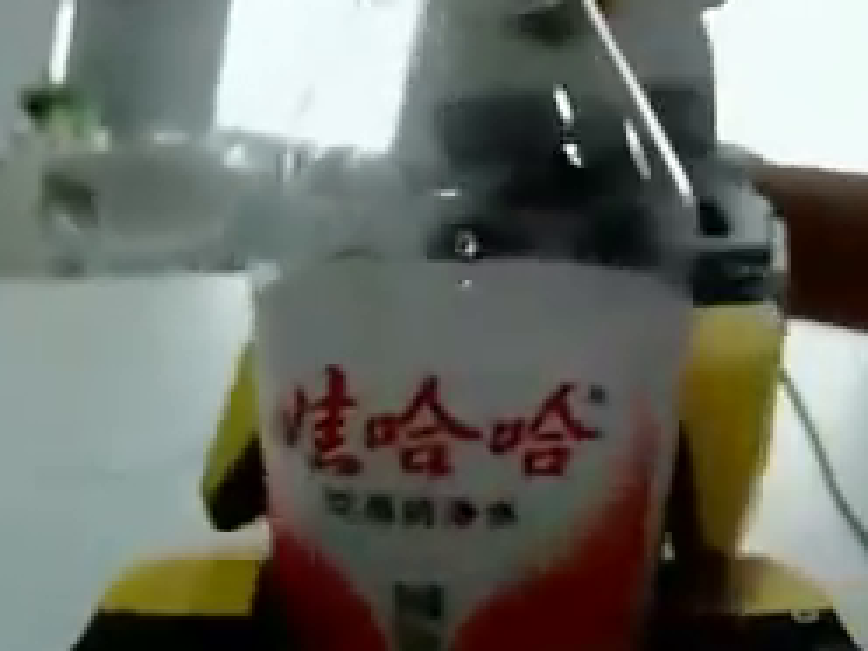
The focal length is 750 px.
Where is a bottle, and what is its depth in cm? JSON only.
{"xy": [470, 295], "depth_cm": 7.4}
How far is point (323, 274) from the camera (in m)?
0.078
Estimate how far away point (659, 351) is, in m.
0.080
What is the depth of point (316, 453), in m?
0.079
